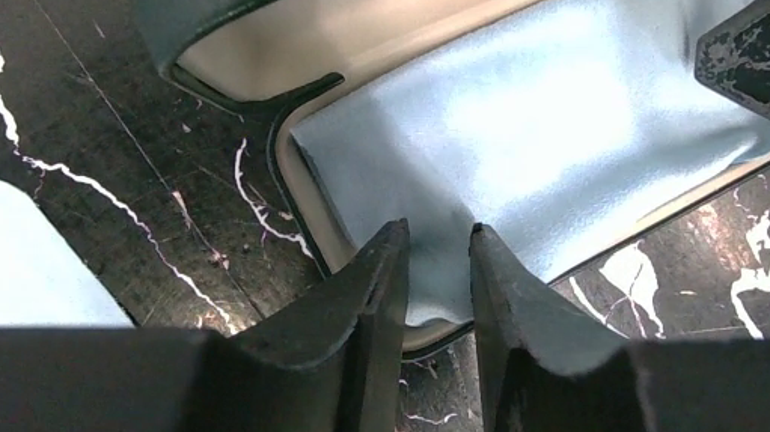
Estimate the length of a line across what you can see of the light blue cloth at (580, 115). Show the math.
Actual size ≈ 6.3 cm
Edge pixels: (527, 8), (633, 223)
Size in the image = √((633 - 527)² + (223 - 8)²) = 240 px
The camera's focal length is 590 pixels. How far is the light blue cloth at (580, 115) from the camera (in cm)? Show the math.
Distance = focal length · actual size / size in the image = 590 · 6.3 / 240 = 15.5 cm
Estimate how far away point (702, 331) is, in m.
0.17
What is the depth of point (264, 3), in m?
0.07
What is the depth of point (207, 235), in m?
0.15
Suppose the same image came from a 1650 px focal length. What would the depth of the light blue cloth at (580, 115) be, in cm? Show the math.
Distance = focal length · actual size / size in the image = 1650 · 6.3 / 240 = 43.3 cm
